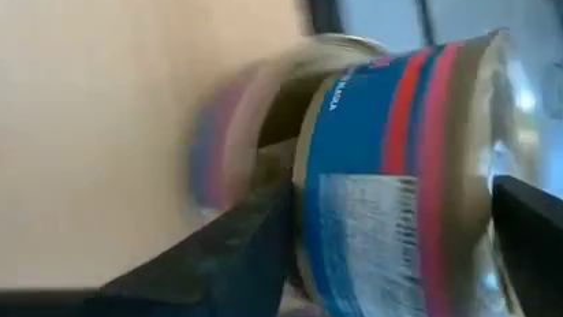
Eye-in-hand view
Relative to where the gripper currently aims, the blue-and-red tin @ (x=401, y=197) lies 0.001 m right and 0.012 m up.
